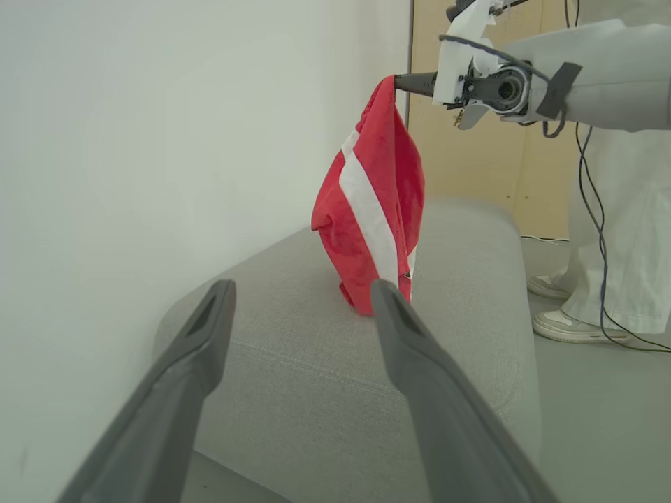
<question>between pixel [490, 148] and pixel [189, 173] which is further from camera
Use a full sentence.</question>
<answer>Given pixel [490, 148] and pixel [189, 173], the farther one from the lens is pixel [490, 148].</answer>
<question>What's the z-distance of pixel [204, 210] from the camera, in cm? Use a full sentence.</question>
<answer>Pixel [204, 210] lies at roughly 62.0 cm from the camera.</answer>
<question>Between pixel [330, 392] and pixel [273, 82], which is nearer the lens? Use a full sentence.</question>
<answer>For pixel [273, 82] versus pixel [330, 392], closer to the camera is pixel [330, 392].</answer>
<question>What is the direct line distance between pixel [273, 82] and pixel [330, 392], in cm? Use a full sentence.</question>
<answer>The actual distance between pixel [273, 82] and pixel [330, 392] is close to 63.4 cm.</answer>
